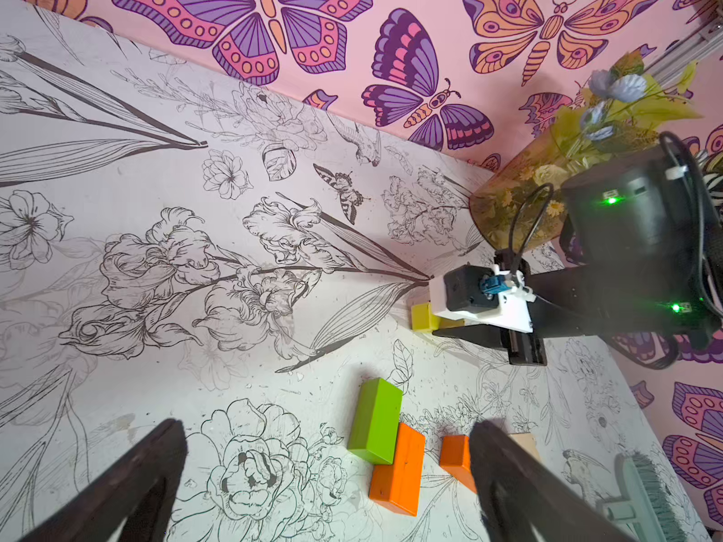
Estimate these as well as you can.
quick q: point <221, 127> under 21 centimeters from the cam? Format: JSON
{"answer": false}
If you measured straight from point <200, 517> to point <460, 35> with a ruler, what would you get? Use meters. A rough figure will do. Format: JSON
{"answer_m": 0.64}
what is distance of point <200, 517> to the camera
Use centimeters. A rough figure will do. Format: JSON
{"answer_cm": 20}
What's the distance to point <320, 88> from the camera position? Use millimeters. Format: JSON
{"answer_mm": 488}
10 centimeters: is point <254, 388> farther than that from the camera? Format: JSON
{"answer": true}
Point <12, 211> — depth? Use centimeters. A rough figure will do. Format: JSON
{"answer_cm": 20}
